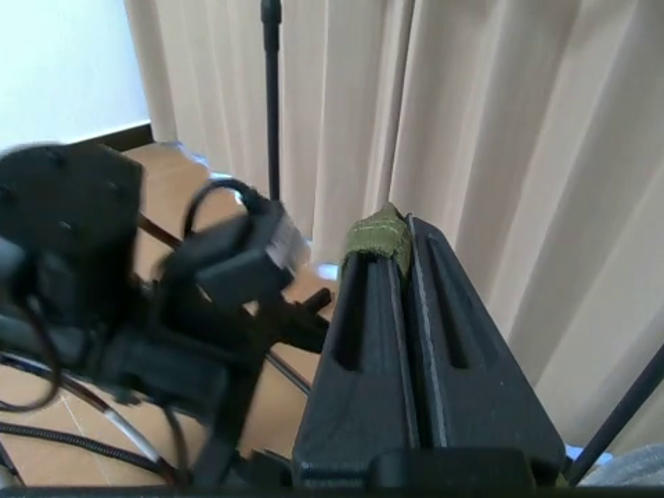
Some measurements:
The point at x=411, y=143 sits 88 cm from the camera.
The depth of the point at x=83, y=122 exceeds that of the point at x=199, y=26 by 67 cm.
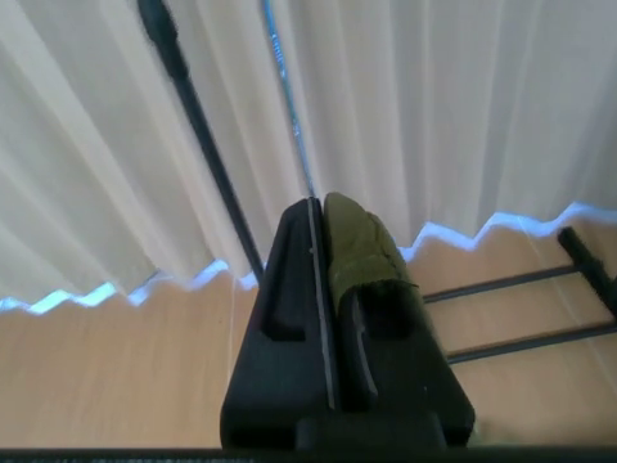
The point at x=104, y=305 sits 124 cm from the camera.
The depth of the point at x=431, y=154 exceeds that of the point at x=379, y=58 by 21 cm.
